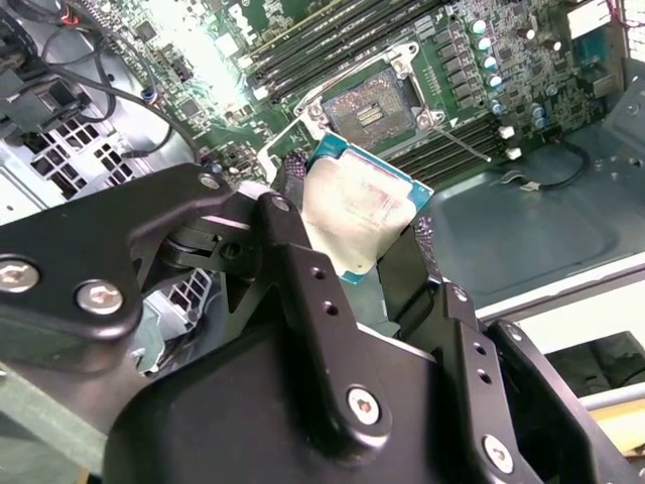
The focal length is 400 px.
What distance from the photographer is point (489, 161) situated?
13.04 inches

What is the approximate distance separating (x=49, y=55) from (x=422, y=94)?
27.3 cm

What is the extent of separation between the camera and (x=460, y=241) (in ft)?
0.969

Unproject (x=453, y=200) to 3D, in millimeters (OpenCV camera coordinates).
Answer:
(112, -34, 340)

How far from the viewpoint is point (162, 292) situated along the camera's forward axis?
0.326m

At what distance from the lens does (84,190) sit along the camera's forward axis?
0.295m

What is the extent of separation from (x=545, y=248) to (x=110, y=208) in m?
0.252

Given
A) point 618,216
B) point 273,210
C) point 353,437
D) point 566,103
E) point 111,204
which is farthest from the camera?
point 566,103

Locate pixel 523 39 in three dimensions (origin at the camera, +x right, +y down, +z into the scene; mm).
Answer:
(143, -141, 279)

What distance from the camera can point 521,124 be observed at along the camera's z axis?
314mm

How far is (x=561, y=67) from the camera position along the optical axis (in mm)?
287

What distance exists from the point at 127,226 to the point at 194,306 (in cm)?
29.5

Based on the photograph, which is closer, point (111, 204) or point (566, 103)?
point (111, 204)

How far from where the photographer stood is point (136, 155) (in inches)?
13.53

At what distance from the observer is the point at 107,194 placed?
0.082 m

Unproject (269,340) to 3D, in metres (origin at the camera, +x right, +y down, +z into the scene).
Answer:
(-0.009, 0.018, 0.073)

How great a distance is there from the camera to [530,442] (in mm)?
92

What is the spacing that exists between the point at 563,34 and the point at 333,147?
23.5 centimetres

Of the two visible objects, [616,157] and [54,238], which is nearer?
[54,238]

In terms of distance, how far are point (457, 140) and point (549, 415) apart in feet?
0.870

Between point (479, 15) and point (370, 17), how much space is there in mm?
74

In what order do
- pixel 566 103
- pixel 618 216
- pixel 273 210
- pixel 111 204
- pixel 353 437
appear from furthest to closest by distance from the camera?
pixel 566 103, pixel 618 216, pixel 273 210, pixel 111 204, pixel 353 437

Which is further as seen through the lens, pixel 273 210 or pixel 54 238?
pixel 273 210
